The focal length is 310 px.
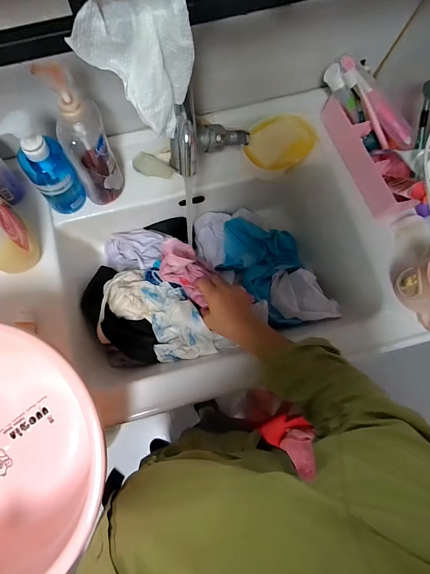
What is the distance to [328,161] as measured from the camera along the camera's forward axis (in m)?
0.614

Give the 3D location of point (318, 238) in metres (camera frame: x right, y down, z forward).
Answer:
(0.211, -0.102, 0.677)

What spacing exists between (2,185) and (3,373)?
1.027ft

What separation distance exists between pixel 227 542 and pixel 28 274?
489 mm

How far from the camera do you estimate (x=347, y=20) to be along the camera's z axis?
0.532 metres

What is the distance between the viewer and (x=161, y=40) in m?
0.304

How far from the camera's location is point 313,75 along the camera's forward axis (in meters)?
0.596

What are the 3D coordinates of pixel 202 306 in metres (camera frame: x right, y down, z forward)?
(-0.025, 0.034, 0.517)

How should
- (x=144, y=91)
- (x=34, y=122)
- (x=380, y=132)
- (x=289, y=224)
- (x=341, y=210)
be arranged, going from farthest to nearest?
(x=289, y=224)
(x=341, y=210)
(x=380, y=132)
(x=34, y=122)
(x=144, y=91)

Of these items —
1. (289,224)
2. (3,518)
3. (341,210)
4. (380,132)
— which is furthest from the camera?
(289,224)

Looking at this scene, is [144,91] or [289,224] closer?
[144,91]

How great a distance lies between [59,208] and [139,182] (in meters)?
0.159

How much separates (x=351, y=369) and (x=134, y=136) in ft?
1.727

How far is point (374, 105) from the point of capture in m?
0.544

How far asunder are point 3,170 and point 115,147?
0.197 meters

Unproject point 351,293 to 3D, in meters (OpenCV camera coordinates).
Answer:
(0.257, 0.013, 0.625)

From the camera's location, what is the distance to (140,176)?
1.924 feet

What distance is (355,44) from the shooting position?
0.560 metres

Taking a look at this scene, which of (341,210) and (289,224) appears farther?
(289,224)

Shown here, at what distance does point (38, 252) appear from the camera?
511mm

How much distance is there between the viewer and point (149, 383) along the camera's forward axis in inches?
19.32

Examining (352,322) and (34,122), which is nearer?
(34,122)

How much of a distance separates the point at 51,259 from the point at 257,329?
377 mm
